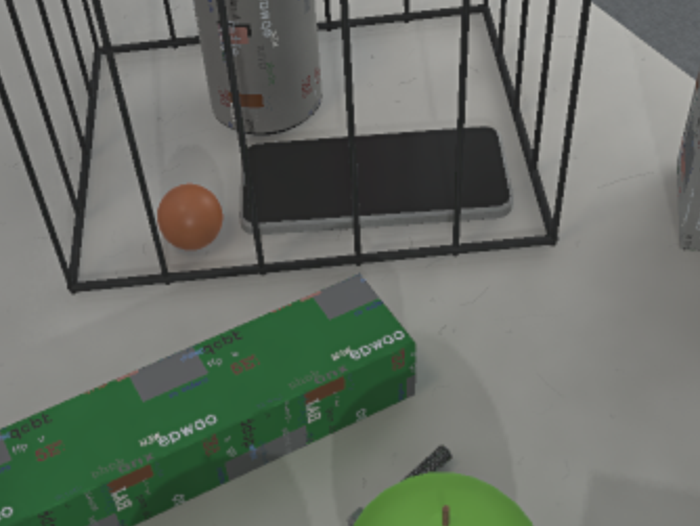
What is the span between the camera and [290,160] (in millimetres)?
600

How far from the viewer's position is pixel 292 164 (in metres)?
0.597

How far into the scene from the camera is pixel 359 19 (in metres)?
0.697

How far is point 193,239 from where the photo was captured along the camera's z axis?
546mm

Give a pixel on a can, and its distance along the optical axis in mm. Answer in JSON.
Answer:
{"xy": [256, 3], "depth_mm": 566}

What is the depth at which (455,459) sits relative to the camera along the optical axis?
18.24 inches

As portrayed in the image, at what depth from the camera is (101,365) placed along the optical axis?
1.677ft

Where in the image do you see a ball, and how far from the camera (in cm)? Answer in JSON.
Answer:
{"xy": [189, 216], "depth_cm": 54.1}

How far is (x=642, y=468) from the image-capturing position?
0.456 metres

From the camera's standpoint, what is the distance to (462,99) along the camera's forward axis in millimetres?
484
